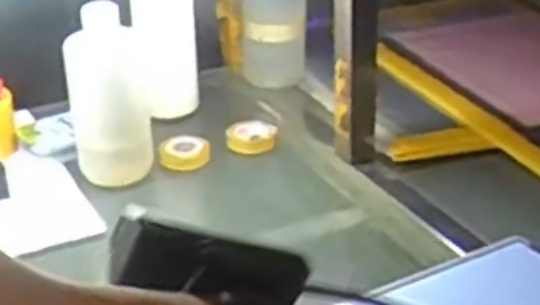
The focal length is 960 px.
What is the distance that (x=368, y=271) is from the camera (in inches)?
31.97

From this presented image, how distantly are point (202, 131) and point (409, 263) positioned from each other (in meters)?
0.307

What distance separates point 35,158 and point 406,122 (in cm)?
40.4

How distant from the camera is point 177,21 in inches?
40.96

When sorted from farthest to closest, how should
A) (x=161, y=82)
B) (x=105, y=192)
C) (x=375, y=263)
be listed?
(x=161, y=82), (x=105, y=192), (x=375, y=263)

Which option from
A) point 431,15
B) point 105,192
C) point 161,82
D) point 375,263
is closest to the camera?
point 375,263

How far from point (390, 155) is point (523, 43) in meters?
0.392

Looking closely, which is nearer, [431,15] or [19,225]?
[19,225]

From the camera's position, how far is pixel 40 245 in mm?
886

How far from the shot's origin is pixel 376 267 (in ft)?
2.681

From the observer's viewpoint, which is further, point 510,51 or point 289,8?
point 510,51

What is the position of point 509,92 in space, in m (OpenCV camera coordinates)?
(0.283, -0.071, 1.152)

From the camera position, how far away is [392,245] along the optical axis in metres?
0.850

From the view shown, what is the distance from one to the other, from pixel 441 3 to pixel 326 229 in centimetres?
70.2

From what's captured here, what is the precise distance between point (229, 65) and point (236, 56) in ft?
0.107

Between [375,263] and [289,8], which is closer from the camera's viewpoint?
[375,263]

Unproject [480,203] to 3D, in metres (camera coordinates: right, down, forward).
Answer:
(0.198, 0.047, 0.915)

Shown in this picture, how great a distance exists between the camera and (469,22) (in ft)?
4.512

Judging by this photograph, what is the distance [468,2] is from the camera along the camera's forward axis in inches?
58.11

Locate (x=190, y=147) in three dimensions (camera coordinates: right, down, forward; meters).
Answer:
(-0.084, -0.005, 1.007)

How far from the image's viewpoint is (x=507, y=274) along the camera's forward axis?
2.640 feet

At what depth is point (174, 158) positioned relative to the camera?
39.24 inches

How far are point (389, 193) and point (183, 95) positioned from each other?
0.289 m
